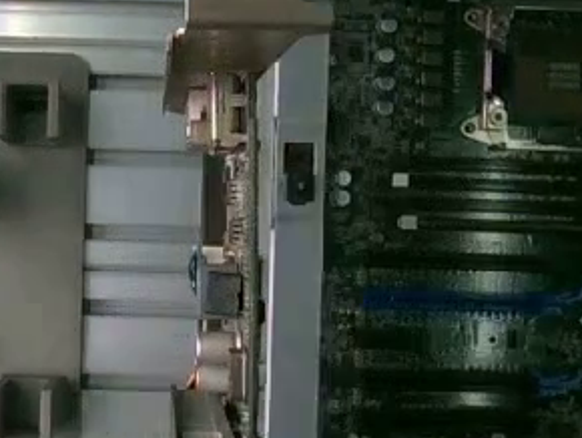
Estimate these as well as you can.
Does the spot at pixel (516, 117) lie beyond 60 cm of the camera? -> no
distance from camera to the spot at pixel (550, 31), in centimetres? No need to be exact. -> 43
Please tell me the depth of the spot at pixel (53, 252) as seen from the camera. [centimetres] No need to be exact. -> 40
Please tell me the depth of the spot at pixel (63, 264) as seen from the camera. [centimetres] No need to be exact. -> 40
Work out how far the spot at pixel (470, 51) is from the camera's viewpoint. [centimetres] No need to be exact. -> 42
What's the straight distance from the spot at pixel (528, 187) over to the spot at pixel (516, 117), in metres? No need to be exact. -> 0.04
